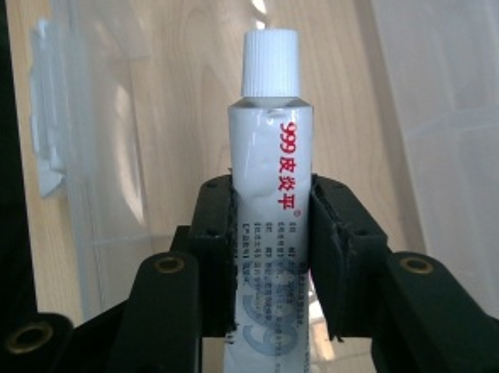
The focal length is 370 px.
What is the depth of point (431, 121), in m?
0.25
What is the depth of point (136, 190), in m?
0.23
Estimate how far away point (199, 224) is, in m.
0.08
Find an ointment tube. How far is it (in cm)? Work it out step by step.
Pixel: (270, 200)
Endpoints: (236, 207), (307, 208)
Size in the image = √((307 - 236)² + (208 - 207)²) = 71 px
Actual size ≈ 1.8 cm
Distance from the camera = focal length × actual size / size in the image = 370 × 1.8 / 71 = 9.4 cm
